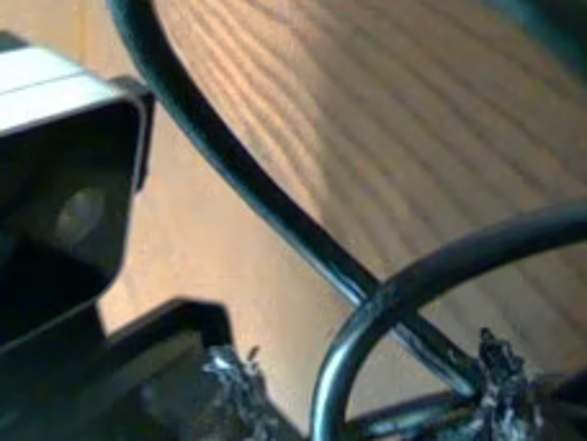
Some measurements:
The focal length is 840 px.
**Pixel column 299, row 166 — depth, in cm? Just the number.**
29.5

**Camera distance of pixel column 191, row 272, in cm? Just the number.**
42.7

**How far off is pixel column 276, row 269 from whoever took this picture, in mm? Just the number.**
322

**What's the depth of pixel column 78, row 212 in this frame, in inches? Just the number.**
5.7

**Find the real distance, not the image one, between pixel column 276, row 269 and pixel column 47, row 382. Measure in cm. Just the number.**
15.6

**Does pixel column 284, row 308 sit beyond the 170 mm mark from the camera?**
yes

